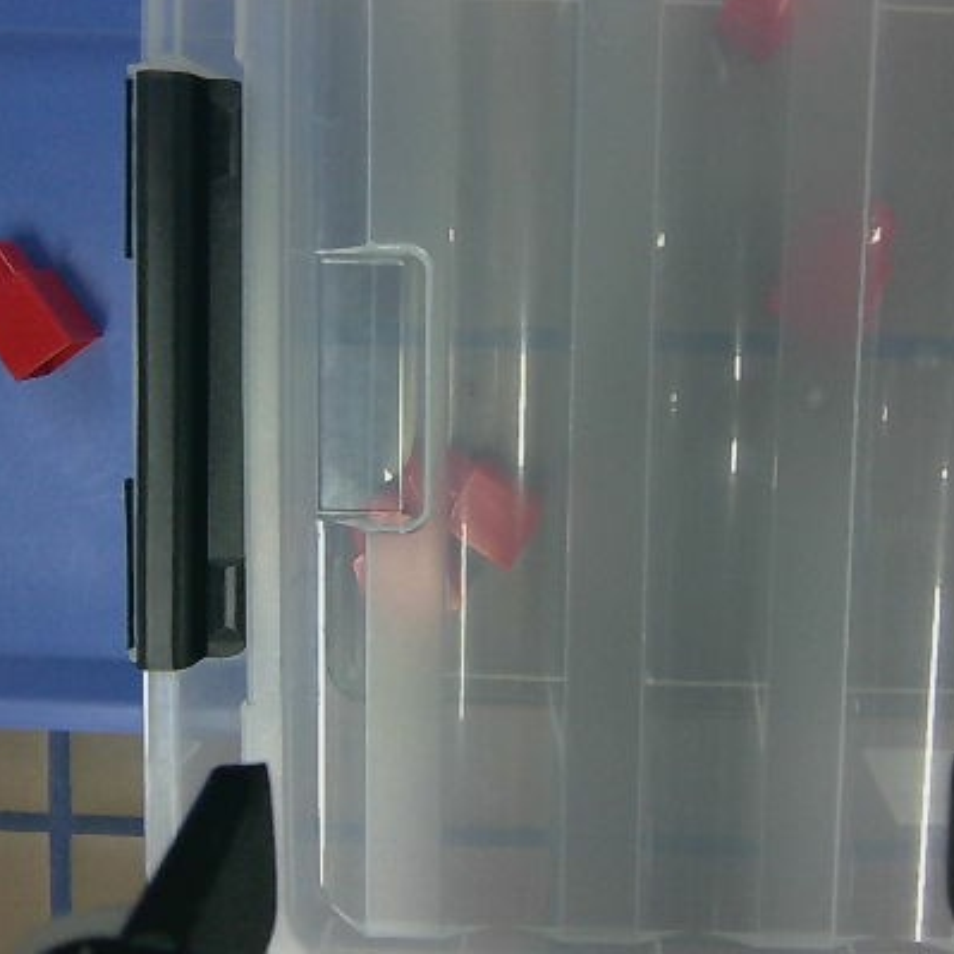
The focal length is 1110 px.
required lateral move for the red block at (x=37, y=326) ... Left
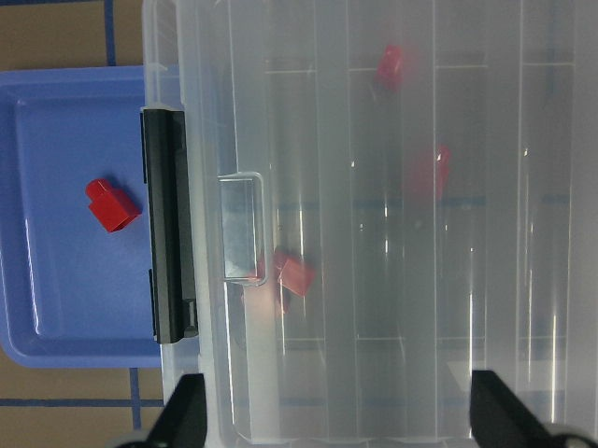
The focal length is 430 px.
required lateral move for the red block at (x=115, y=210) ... Left
